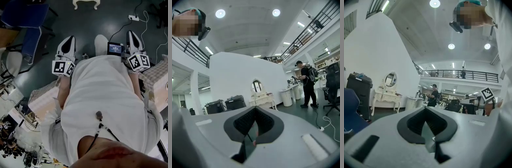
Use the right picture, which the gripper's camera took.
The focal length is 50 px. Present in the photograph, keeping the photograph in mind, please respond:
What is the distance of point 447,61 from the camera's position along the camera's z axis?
17.633ft

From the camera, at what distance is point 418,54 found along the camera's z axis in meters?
5.292

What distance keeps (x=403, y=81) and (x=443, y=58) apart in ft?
15.360

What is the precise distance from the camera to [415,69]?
2668 mm

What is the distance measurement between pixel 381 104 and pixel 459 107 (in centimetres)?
270.3

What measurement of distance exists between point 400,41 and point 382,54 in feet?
3.383

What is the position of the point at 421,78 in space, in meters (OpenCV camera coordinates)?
(-0.653, -0.560, 5.044)

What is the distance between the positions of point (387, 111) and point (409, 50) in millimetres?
6109

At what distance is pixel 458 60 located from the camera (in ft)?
14.411

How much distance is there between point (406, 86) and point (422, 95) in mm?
4553

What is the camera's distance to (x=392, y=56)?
1458mm

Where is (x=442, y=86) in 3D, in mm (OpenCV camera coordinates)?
(1426, 245, 4911)

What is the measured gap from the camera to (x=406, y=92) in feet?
7.484

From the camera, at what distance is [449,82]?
12.359 ft

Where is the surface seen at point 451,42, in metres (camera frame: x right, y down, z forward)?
(2.013, -3.359, 3.169)

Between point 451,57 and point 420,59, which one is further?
point 420,59

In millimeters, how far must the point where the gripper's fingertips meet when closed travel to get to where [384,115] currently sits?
1946

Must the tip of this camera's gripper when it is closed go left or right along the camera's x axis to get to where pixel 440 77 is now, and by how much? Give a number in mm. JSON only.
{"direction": "right", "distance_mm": 1106}

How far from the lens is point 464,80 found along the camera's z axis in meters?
3.090

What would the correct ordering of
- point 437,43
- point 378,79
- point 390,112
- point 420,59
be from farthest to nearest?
point 420,59, point 437,43, point 390,112, point 378,79

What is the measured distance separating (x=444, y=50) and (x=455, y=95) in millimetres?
4516

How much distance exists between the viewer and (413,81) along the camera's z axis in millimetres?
2589

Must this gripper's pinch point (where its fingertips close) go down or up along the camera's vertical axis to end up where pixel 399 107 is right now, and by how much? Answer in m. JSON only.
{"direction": "down", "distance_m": 0.840}

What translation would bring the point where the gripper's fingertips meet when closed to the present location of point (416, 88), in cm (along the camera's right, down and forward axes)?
(-68.6, 21.4, 277.9)

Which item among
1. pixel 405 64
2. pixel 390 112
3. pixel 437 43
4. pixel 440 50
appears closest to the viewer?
pixel 390 112

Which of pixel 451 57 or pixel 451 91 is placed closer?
pixel 451 57

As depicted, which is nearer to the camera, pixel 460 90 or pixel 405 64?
pixel 405 64
